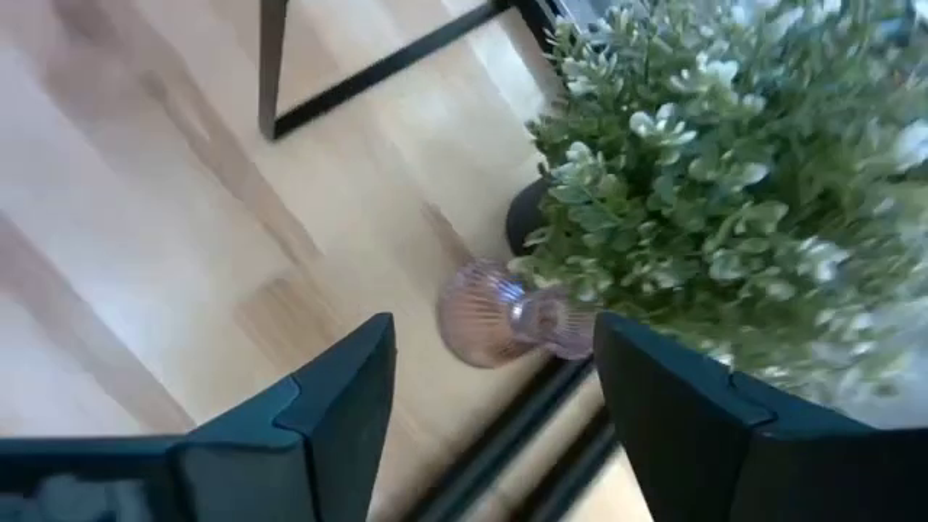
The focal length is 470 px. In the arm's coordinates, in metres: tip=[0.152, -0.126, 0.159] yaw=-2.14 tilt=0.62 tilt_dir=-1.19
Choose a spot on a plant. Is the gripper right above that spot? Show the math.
Plant: pixel (725, 189)
Spot straight below the gripper: (362, 331)
Gap right in the image ≈ 0.073 m
Gap up in the image ≈ 0.044 m
Image right, in the arm's axes = (cos(yaw), sin(yaw)) = (cos(-2.14), sin(-2.14)) = (-0.539, -0.842)
Image up, in the arm's axes = (-sin(yaw), cos(yaw)) = (0.842, -0.539)
Move = gap right × image right + gap up × image up = 0.073 × (-0.539, -0.842) + 0.044 × (0.842, -0.539) = (-0.002, -0.085) m
New position = tip + move = (0.152, -0.126) + (-0.002, -0.085) = (0.150, -0.211) m
Distance to move = √((-0.002)² + (-0.085)²) = 0.085 m
Lined up (within 0.02 m)? 0.085 ≥ 0.02, so no
